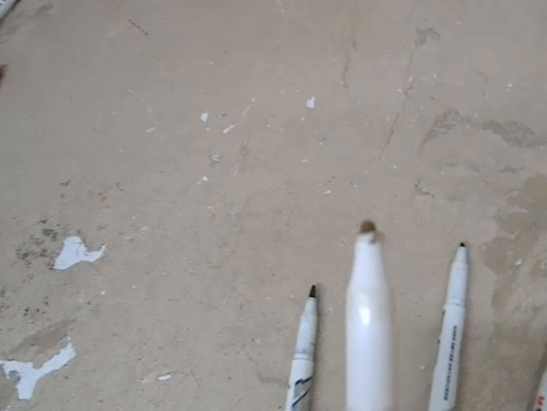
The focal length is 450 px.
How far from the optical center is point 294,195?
0.26 m

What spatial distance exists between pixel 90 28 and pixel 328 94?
0.22 meters

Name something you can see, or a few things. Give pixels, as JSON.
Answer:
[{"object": "uncapped pen", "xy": [370, 368]}]

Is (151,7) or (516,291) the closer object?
(516,291)

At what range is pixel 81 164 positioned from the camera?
1.084 feet

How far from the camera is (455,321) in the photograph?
0.18 metres

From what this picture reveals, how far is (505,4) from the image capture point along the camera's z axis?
0.947ft

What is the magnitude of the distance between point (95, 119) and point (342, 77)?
0.17 meters

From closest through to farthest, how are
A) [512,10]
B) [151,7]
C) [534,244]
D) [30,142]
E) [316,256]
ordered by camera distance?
[534,244]
[316,256]
[512,10]
[30,142]
[151,7]

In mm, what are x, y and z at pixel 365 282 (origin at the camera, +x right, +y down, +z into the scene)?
(18, 14, 83)

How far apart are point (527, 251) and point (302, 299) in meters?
0.11

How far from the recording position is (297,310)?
0.23 m

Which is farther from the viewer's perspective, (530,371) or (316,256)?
(316,256)

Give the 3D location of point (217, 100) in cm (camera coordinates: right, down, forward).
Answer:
(-3.3, -6.3, 32.3)

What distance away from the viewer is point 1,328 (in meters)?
0.28

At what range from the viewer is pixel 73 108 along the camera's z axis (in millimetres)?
364

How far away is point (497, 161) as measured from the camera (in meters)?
0.23

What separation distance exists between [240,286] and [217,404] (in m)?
0.06
